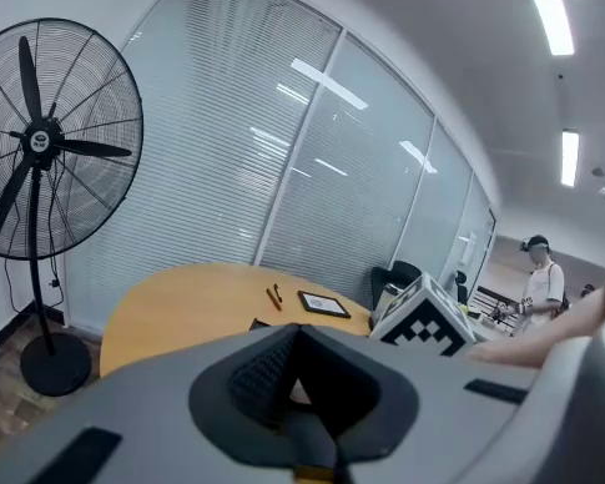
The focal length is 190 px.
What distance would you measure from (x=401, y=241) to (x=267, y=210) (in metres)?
1.121

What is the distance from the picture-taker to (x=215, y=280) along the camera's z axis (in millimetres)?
660

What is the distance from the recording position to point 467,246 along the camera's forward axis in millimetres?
2094

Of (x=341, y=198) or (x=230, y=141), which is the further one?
(x=341, y=198)

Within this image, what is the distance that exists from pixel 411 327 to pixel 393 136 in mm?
1460

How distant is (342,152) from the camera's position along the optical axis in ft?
3.493

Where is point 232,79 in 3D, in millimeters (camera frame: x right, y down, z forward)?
(-345, -817, 723)

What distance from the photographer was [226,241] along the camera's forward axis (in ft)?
3.089

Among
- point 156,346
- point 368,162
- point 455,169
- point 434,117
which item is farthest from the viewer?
point 455,169

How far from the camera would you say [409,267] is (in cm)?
136.2

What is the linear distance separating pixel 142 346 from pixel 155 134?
89.8 cm

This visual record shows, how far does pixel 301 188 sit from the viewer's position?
1.027 m

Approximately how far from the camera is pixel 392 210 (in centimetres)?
134.6

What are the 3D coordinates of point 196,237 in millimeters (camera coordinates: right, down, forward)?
(-537, -19, 875)

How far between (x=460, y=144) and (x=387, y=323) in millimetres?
2473

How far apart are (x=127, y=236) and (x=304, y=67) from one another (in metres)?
1.319

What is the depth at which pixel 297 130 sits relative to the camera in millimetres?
929

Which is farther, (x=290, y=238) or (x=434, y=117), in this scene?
(x=434, y=117)

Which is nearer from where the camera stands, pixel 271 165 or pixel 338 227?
pixel 271 165

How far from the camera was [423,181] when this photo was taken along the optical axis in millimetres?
1423

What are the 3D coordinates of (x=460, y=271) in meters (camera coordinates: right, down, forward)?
(2.168, 0.418, 2.152)

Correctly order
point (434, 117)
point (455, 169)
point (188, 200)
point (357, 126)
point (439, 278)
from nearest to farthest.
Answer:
point (188, 200)
point (357, 126)
point (434, 117)
point (455, 169)
point (439, 278)

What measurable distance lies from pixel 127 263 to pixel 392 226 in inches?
68.31
